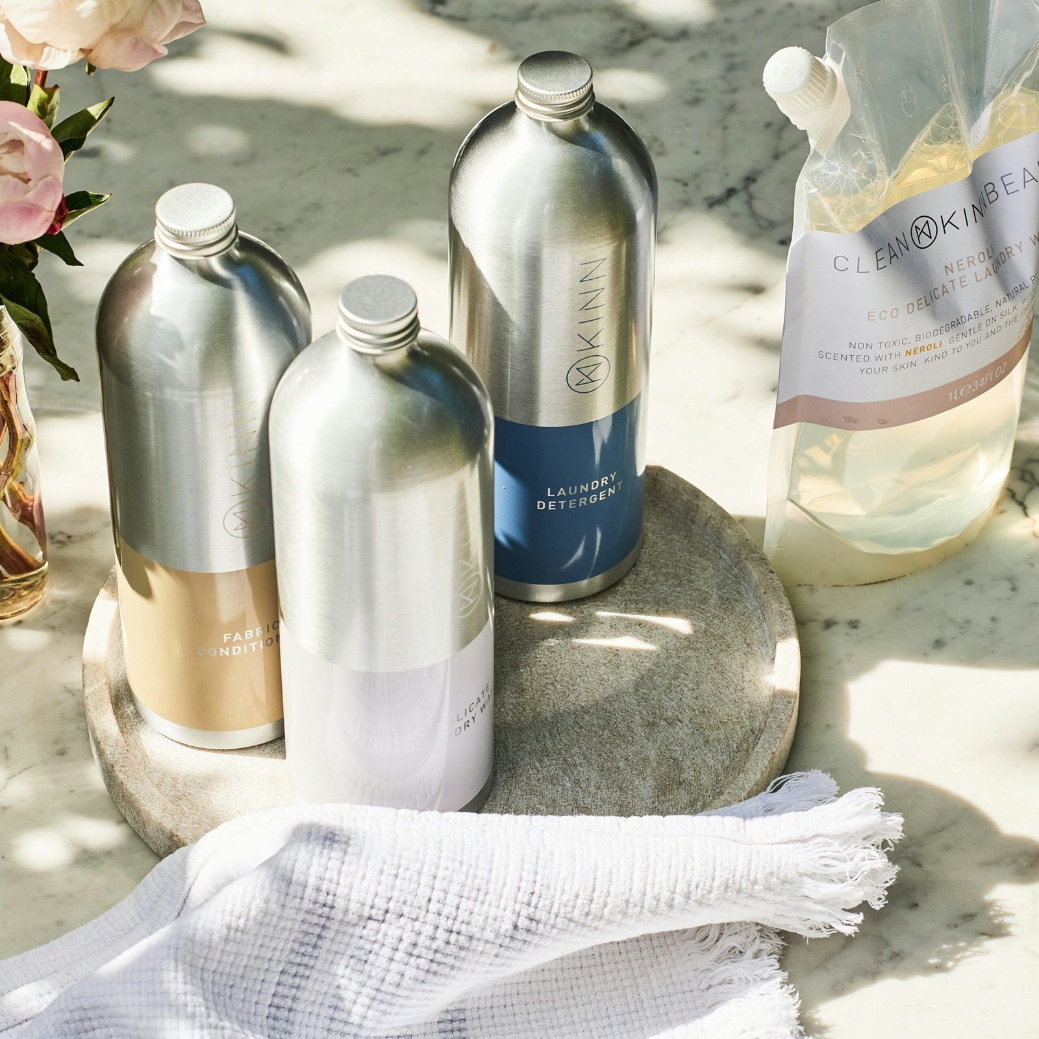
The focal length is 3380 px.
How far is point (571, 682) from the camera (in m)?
1.479
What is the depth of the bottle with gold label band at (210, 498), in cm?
133.9
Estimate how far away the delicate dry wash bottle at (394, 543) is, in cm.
131.6
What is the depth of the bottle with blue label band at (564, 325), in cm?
141.5
